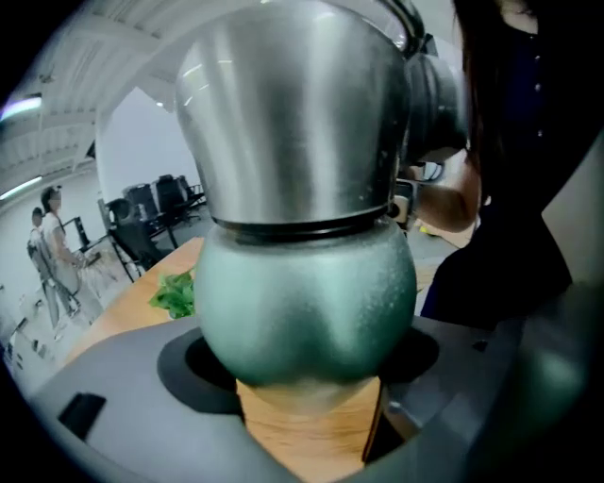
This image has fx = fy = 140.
Work out how far the point at (371, 130) is from the point at (360, 132). Use centimeters.
Answer: Roughly 0.4 cm.
How far is the point at (371, 130) from me, looking through this camera? Use centimeters.
Answer: Roughly 3.3 cm.
What's the z-distance of the point at (361, 141) from the camera? Use centimeters.
Answer: Roughly 3.4 cm.
Is the gap between the camera and the point at (360, 132) smaller than 5 cm?
Answer: Yep.
